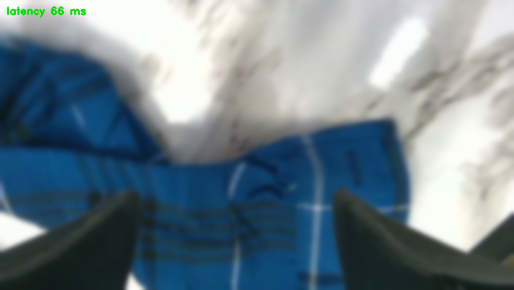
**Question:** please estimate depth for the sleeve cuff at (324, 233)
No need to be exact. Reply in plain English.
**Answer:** Maybe 20 cm.

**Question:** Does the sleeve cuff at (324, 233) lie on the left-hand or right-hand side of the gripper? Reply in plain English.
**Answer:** For the sleeve cuff at (324, 233), it's right.

